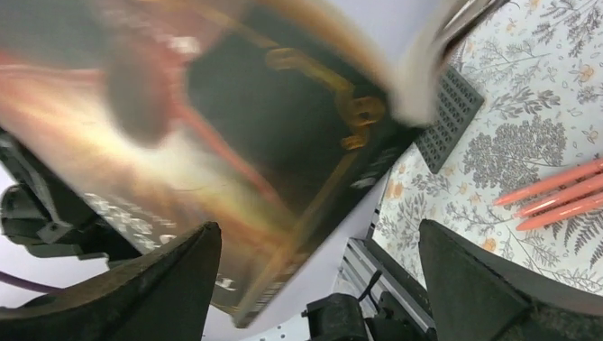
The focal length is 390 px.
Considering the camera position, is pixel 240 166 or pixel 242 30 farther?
pixel 240 166

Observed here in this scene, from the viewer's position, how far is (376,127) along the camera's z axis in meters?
0.11

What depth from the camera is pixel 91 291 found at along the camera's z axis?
0.08 m

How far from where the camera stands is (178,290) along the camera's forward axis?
105 mm

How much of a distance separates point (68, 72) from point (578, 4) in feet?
1.55

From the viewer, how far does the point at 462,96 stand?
0.54 metres

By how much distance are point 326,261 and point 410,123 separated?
76.3 cm

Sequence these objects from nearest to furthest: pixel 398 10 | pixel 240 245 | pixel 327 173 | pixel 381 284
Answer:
1. pixel 327 173
2. pixel 240 245
3. pixel 381 284
4. pixel 398 10

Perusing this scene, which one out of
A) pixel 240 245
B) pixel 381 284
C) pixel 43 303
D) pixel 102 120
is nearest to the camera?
pixel 43 303

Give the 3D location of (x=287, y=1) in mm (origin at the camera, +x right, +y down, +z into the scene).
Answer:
(-3, -44, 103)

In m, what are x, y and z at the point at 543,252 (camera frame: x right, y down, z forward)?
(0.238, 0.080, 0.368)

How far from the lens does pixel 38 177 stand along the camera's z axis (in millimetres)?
230

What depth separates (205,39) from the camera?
112mm

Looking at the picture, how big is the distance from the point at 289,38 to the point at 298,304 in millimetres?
810

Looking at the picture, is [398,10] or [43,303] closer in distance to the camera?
[43,303]

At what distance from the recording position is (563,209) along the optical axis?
0.35 metres

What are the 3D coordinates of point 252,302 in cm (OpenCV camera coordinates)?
(-2.6, 7.1, 20.9)

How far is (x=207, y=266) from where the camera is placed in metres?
0.13

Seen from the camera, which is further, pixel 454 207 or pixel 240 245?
pixel 454 207

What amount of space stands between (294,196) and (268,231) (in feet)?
0.09

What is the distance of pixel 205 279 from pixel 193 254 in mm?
15

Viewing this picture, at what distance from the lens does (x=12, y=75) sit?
149 mm

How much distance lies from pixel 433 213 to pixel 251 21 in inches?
20.02
